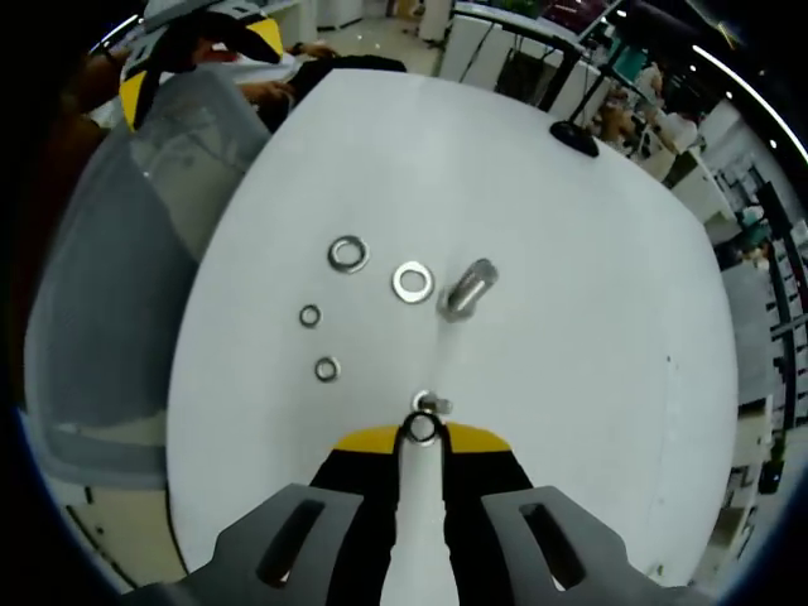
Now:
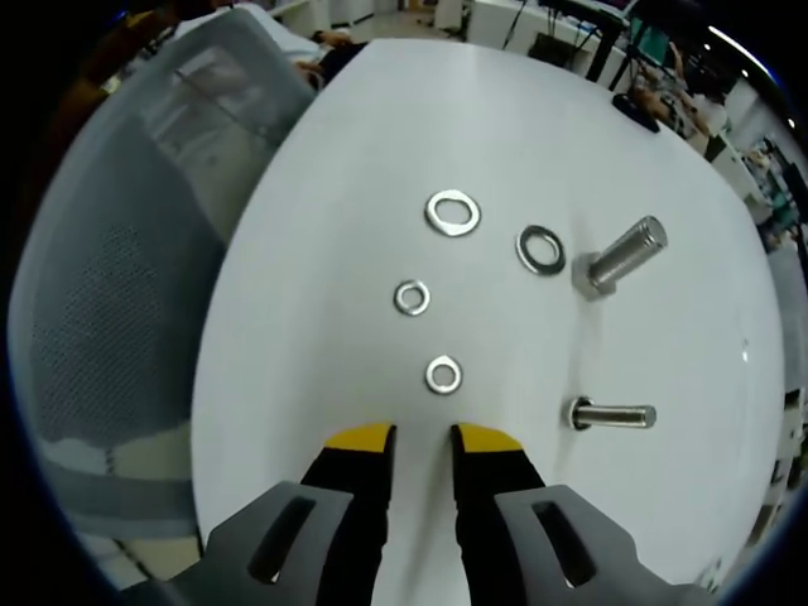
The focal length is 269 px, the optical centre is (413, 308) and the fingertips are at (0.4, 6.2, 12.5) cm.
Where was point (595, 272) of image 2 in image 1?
[453, 299]
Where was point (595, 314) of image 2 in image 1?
[456, 334]
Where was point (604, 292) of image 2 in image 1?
[462, 315]
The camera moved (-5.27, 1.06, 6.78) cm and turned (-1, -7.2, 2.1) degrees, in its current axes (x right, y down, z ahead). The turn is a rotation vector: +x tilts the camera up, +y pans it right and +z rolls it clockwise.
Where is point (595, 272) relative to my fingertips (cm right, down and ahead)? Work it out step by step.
Same point in image 1: (453, 299)
Lens distortion: too large to triangulate
Estimated depth ≈ 13.3 cm
Right of the camera ≈ 10.9 cm
Down from the camera ≈ -2.2 cm
Offset = (right, down, depth) − fingertips = (10.9, -2.2, 13.3) − (0.4, 6.2, 12.5) = (10.5, -8.4, 0.8) cm
Is that point where the fingertips would close? no
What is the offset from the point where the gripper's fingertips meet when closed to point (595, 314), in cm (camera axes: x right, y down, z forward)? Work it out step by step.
Same point in image 1: (456, 334)
Lens distortion: too large to triangulate
Estimated depth ≈ 14.1 cm
Right of the camera ≈ 11.5 cm
Down from the camera ≈ 0.4 cm
Offset = (right, down, depth) − fingertips = (11.5, 0.4, 14.1) − (0.4, 6.2, 12.5) = (11.1, -5.8, 1.6) cm
Is that point where the fingertips would close? no
